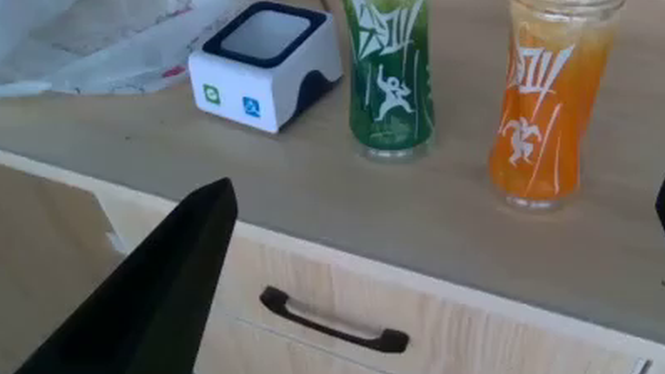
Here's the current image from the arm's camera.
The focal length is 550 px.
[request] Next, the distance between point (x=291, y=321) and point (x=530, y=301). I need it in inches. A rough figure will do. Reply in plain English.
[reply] 8 in
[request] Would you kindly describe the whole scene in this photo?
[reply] A wooden cabinet with a flat top holds two bottles or glasses, one green and one orange, both with white designs, beside a small white and dark blue device. Some crumpled translucent plastic lies at the upper left, and a dark handle is fixed to the front of the cabinet. Black pointed gripper parts show at the edges of the view.
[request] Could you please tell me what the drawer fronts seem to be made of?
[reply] Light-coloured wood or wood laminate
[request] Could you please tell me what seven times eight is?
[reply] Fifty-six
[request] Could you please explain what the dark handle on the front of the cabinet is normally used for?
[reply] It is normally used for pulling the drawer open.
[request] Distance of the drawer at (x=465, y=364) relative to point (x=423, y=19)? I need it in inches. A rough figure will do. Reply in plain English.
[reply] About 10 in, straight-line.
